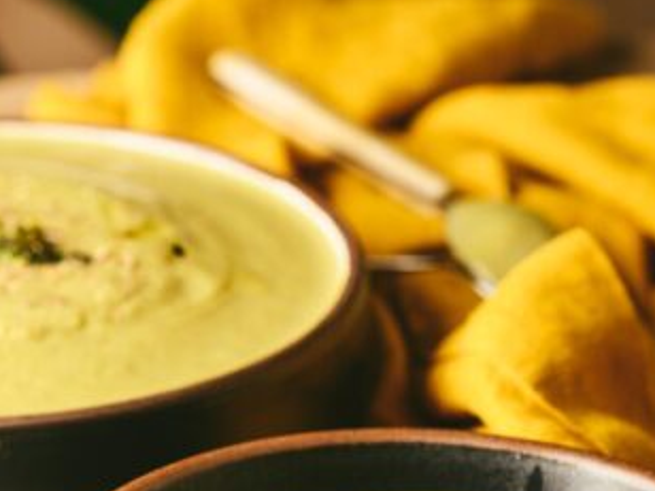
Grasp planning: width of the spoon handle? Approximately 1.3 cm
Set the gripper width for the metal spoon: how wide is it? Approximately 3.5 cm
Tell me how far it is between the spoon handle @ (326,130) and the metal spoon @ (388,168). Approximately 2.8 cm
